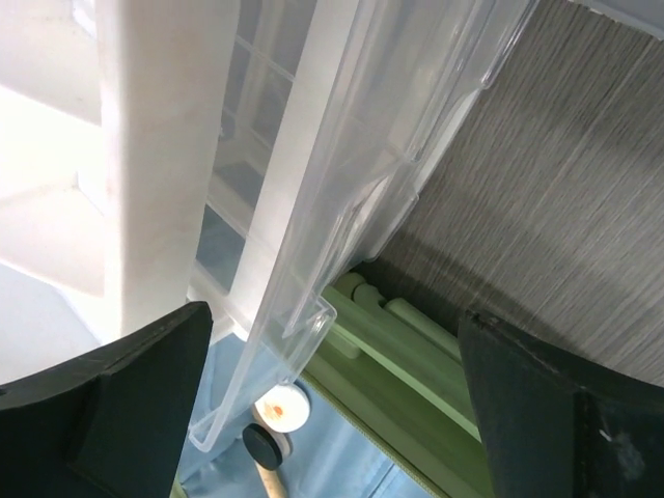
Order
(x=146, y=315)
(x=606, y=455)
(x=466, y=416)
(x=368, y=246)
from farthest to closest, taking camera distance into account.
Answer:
1. (x=368, y=246)
2. (x=466, y=416)
3. (x=146, y=315)
4. (x=606, y=455)

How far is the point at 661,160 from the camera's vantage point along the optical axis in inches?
8.62

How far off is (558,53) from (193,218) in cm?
20.7

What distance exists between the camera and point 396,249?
0.340 meters

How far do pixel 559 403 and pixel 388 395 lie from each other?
186 millimetres

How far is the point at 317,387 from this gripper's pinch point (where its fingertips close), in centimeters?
12.4

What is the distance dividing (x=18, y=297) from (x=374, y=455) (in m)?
0.341

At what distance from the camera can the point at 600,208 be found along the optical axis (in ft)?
0.799

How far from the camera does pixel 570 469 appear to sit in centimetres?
7.6

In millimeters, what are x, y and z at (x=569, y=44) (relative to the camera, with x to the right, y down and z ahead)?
(121, -104, 225)

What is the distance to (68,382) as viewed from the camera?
79mm

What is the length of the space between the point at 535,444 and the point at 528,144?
0.206 m

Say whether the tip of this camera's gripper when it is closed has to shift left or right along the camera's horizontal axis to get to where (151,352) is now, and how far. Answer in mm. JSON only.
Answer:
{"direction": "left", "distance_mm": 41}

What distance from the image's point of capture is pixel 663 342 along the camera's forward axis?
0.812 feet

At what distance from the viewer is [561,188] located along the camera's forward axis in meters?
0.253

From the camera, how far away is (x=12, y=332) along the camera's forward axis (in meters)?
0.212

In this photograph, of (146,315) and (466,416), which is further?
(466,416)

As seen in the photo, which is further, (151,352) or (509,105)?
(509,105)

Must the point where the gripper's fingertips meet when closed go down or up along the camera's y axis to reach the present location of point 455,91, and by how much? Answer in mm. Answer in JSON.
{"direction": "up", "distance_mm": 108}

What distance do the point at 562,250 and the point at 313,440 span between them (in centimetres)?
35.0

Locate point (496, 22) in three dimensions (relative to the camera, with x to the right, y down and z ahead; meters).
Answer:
(0.086, -0.119, 0.233)

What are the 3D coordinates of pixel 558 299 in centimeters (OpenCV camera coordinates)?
(14.2, 3.2, 27.7)

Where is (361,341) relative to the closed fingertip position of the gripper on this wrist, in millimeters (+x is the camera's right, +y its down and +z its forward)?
(18, 36, 118)

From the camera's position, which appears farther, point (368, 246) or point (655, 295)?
point (368, 246)

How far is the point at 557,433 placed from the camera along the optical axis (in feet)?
0.264

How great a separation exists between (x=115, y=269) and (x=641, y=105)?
0.243 metres

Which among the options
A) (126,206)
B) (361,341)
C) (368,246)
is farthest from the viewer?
(368,246)
